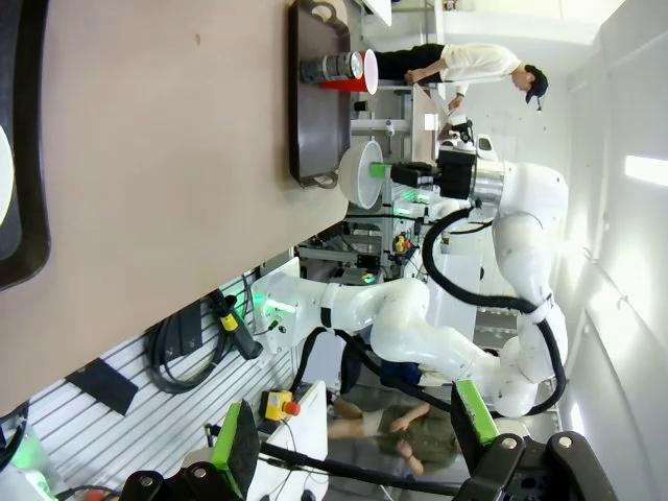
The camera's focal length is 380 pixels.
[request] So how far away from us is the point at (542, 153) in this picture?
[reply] Measured from the camera, the point at (542, 153) is 3768 mm away.
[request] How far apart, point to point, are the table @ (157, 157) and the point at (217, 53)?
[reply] The Euclidean distance from the table @ (157, 157) to the point at (217, 53) measures 200 mm.
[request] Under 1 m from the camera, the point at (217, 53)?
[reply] yep
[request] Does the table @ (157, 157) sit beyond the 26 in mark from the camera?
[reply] nope
